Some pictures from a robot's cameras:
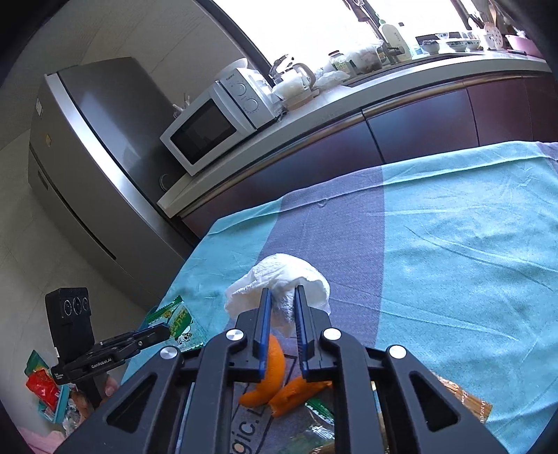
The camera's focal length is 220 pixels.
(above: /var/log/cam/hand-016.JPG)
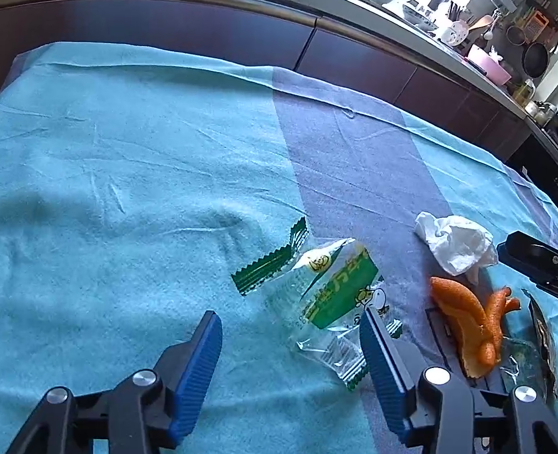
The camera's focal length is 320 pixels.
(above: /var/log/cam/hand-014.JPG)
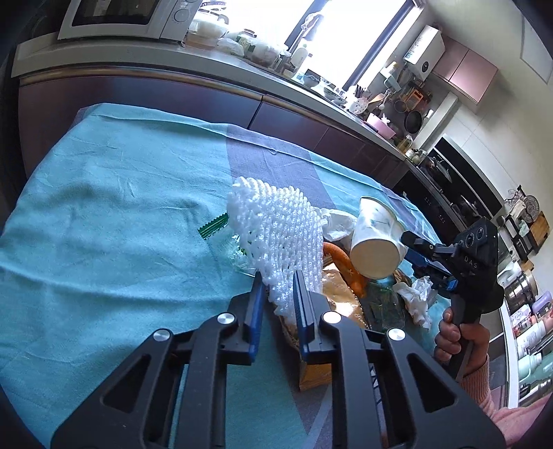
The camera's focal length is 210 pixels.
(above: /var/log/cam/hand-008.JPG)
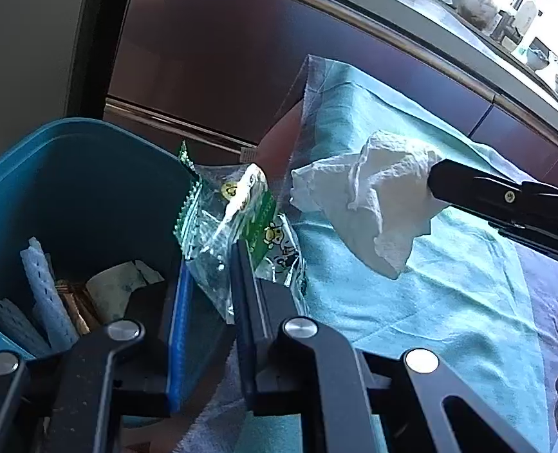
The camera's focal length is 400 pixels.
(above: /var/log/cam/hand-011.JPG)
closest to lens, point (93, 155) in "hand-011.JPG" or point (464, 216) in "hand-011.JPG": point (93, 155) in "hand-011.JPG"
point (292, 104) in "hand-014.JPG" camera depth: 267 mm
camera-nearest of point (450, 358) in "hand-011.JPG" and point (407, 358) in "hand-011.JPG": point (407, 358) in "hand-011.JPG"
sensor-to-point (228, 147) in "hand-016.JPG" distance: 746 mm
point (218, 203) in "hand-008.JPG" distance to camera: 205 mm
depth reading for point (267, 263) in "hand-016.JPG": 141 mm
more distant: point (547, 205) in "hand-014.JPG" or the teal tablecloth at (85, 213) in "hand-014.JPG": point (547, 205) in "hand-014.JPG"
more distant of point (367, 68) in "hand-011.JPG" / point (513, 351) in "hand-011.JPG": point (367, 68) in "hand-011.JPG"
